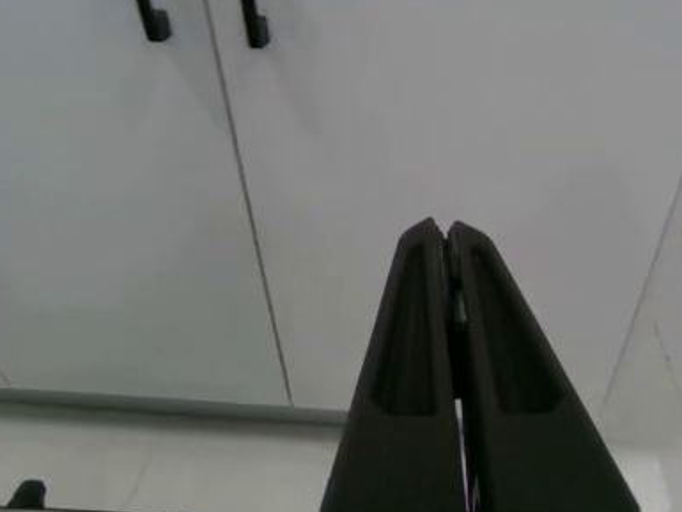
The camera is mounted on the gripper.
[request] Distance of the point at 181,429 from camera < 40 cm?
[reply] No
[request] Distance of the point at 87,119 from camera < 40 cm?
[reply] No
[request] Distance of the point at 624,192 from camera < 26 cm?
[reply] No
